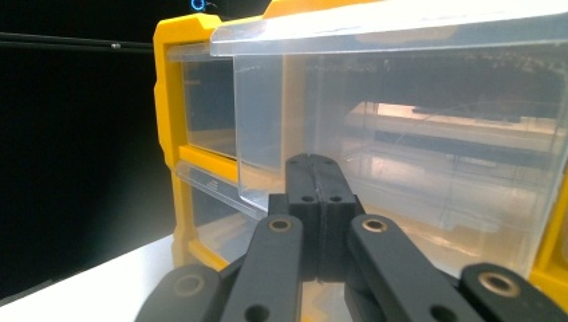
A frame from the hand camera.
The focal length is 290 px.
Operator: does the camera sit more than 520 millimeters from pixel column 86, row 48
Answer yes or no.
Robot: Yes.
Operator: Which is farther out, pixel column 186, row 176 or pixel column 137, row 168?
Robot: pixel column 137, row 168
Operator: What is the distance between pixel column 50, row 117 and pixel column 186, row 176, measured point to point in mm? Leave out the unit.
Robot: 1039
Operator: So how far is pixel column 152, row 203 from pixel column 137, row 168 in mm? Leave out the unit.
Robot: 174
Operator: Which is the more distant of pixel column 152, row 203 and pixel column 50, row 117?
Robot: pixel column 152, row 203
Operator: Can you tell how far pixel column 81, row 22 is from the camera in mm? Leave out the unit.
Robot: 1017
Operator: How far apart are pixel column 86, row 48 and pixel column 288, row 227 in real space, point to point in mm? Leave out the unit.
Robot: 1270
